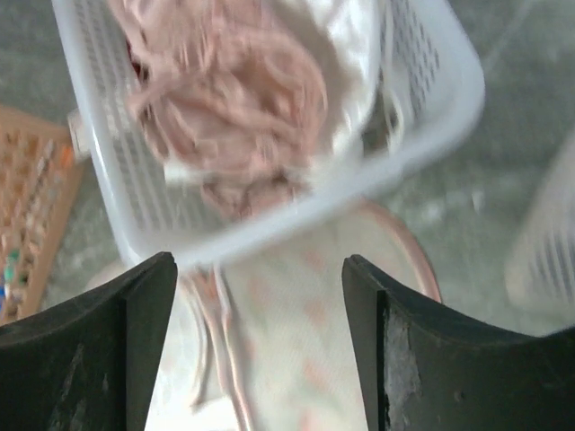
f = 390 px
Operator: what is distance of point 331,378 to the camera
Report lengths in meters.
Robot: 0.324
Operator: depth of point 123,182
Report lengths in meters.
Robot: 0.310
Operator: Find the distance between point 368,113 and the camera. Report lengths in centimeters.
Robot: 25.3
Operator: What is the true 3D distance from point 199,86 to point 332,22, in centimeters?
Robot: 10.5
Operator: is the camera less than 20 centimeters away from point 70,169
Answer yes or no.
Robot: No
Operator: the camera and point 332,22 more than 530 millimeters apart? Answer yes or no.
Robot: No
